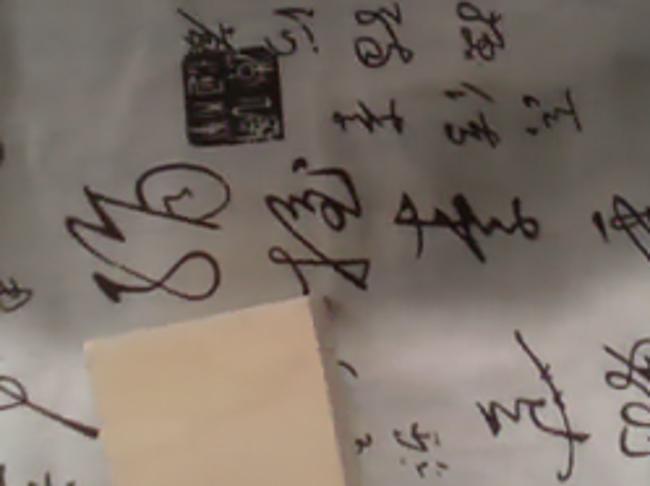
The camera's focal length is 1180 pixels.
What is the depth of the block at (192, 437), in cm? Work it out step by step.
Physical span ≈ 6.0 cm
Endpoints: (106, 454), (331, 411)
Apparent span = sqrt((331 - 106)^2 + (454 - 411)^2) = 229 px
Depth = focal length * physical span / apparent span = 1180 * 6.0 / 229 = 30.9 cm
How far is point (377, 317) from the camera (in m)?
0.369
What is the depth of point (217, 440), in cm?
31.0
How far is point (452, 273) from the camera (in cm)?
36.9
